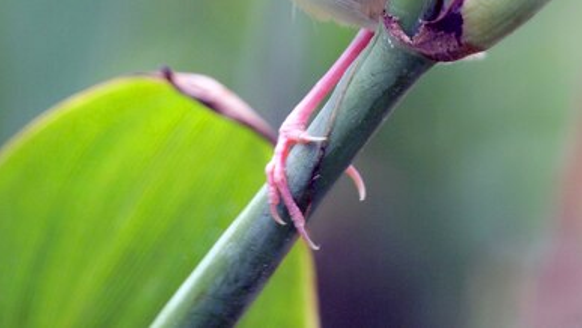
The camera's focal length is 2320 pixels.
Query: At what distance from the camera does the green plant stem at x=257, y=226 appear? Use a full sentence.
Result: The scene depth at the green plant stem at x=257, y=226 is 25.8 cm.
